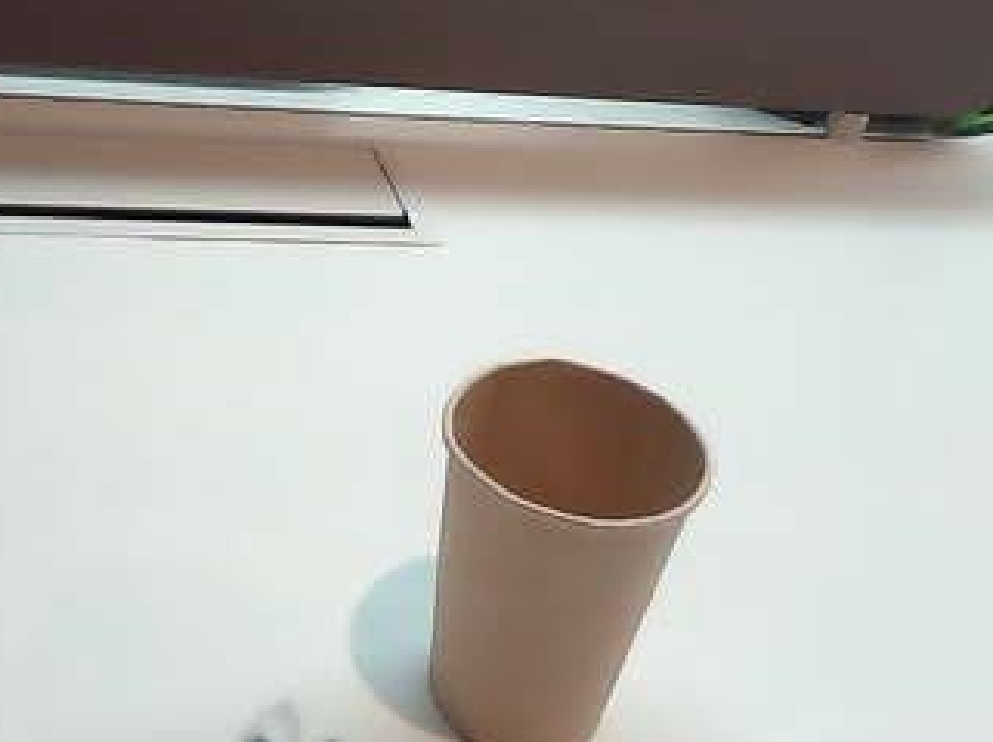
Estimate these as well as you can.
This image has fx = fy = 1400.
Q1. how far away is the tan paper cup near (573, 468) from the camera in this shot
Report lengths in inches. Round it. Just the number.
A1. 16

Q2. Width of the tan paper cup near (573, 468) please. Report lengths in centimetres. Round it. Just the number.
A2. 6

